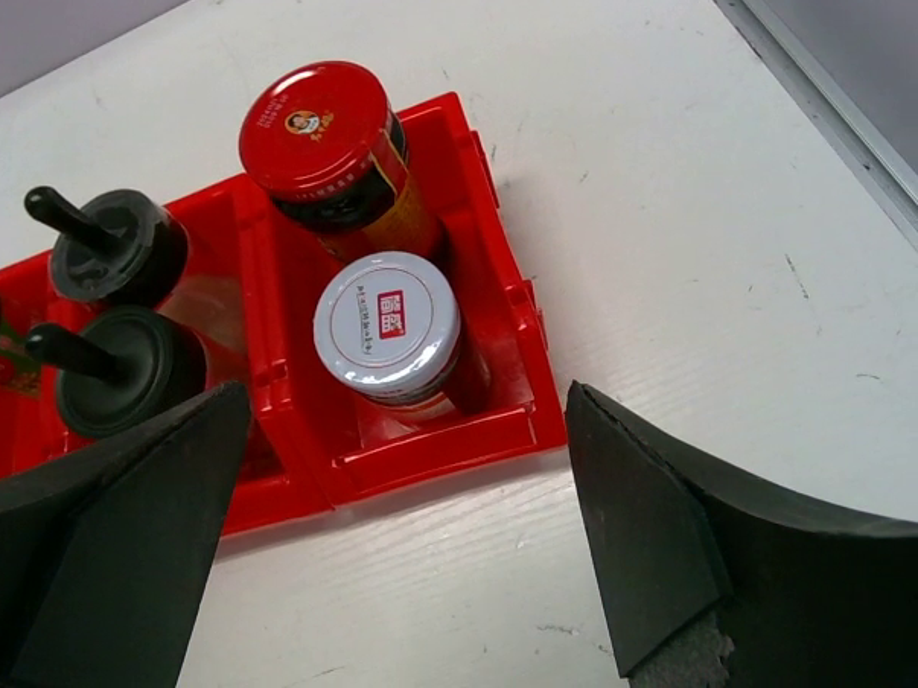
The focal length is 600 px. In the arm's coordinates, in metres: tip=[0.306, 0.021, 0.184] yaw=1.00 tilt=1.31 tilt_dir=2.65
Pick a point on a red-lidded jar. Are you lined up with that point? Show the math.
Red-lidded jar: at (320, 143)
Spot straight below the gripper: (517, 494)
Error right in the picture ≈ -0.048 m
Error up in the picture ≈ 0.116 m
Picture right, in the arm's axes = (cos(yaw), sin(yaw)) = (cos(1.00), sin(1.00)) = (0.540, 0.841)
Picture up, in the arm's axes = (-sin(yaw), cos(yaw)) = (-0.841, 0.540)
Move = error right × picture right + error up × picture up = -0.048 × (0.540, 0.841) + 0.116 × (-0.841, 0.540) = (-0.123, 0.022) m
New position = tip + move = (0.306, 0.021) + (-0.123, 0.022) = (0.183, 0.043) m
Distance to move = √((-0.123)² + 0.022²) = 0.125 m
Lined up (within 0.02 m)? 0.125 ≥ 0.02, so no
